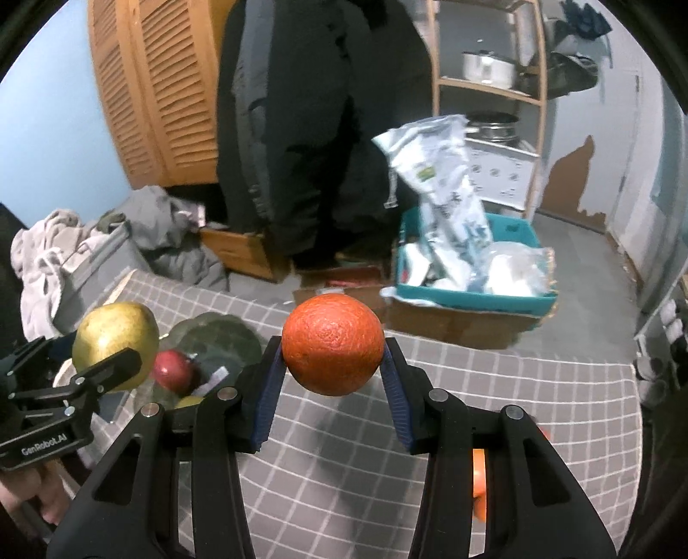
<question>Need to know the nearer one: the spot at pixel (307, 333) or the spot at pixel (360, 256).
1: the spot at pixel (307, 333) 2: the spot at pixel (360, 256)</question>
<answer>1: the spot at pixel (307, 333)</answer>
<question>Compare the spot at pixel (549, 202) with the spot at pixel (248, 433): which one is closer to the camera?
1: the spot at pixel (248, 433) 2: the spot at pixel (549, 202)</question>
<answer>1: the spot at pixel (248, 433)</answer>
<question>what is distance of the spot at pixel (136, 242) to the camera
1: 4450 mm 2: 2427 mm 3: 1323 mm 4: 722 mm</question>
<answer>4: 722 mm</answer>
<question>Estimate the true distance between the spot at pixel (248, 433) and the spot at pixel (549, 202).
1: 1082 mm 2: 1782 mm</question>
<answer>2: 1782 mm</answer>
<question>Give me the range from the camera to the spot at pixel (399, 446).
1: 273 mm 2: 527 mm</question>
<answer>1: 273 mm</answer>
